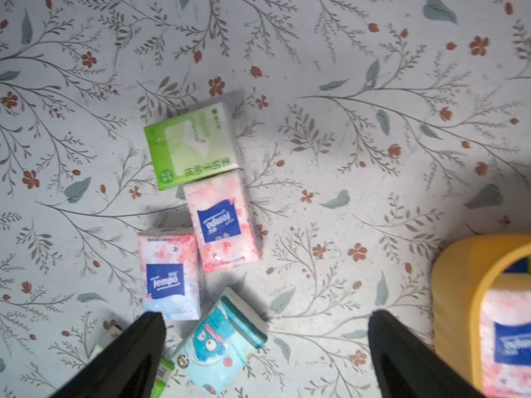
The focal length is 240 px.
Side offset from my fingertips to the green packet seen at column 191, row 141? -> Left: 2.3 in
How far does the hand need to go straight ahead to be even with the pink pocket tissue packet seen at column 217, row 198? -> Roughly 4.4 in
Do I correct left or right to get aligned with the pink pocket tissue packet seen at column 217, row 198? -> Left
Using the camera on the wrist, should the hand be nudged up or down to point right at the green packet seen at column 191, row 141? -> Up
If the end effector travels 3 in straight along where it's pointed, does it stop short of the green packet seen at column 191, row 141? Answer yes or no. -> Yes
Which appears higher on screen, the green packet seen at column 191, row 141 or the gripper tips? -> The green packet seen at column 191, row 141
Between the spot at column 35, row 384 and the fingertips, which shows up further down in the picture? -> The spot at column 35, row 384
